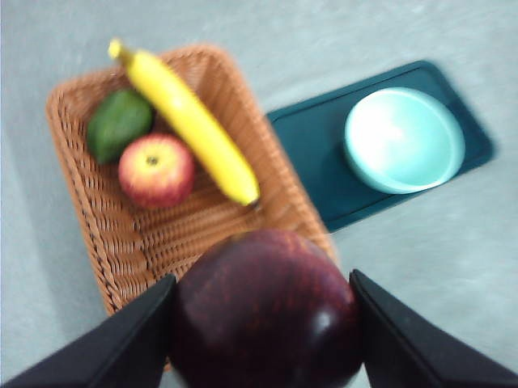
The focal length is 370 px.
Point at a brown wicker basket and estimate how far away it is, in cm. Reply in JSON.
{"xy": [135, 246], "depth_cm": 36.0}
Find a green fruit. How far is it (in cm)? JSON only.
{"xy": [123, 117], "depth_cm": 35.8}
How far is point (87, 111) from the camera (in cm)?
37.9
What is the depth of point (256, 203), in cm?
39.0
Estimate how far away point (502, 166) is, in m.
0.46
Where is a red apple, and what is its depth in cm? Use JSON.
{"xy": [155, 163], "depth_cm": 32.8}
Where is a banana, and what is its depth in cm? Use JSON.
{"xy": [166, 90], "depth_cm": 36.0}
